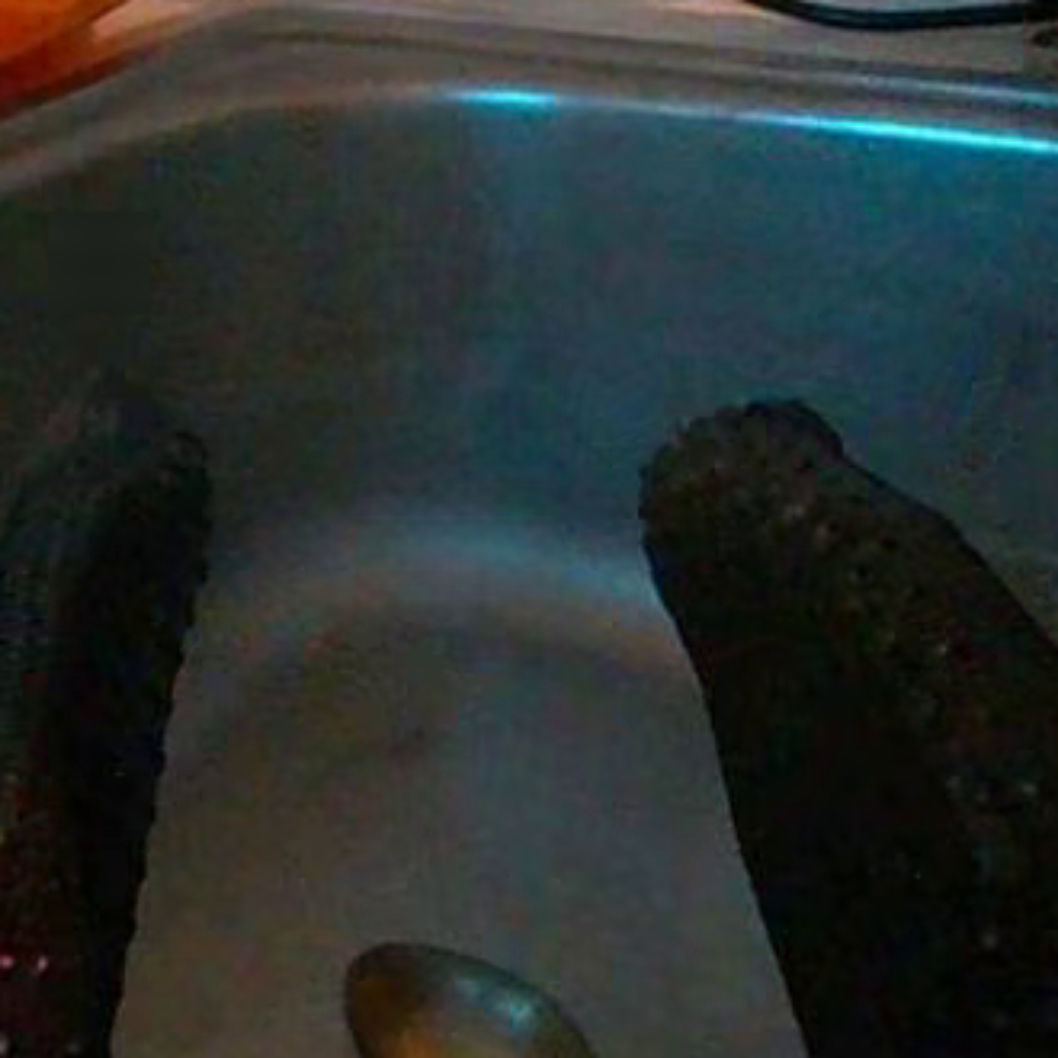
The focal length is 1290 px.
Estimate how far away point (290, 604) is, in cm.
38.3
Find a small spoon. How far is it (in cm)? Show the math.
Position in the image: (479, 1043)
Endpoints: (354, 1038), (588, 1038)
Size in the image = 588 - 354 = 234 px
Actual size ≈ 5.3 cm
Depth = focal length · actual size / size in the image = 1290 · 5.3 / 234 = 29.2 cm
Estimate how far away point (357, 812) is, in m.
0.344
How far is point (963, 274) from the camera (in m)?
0.320
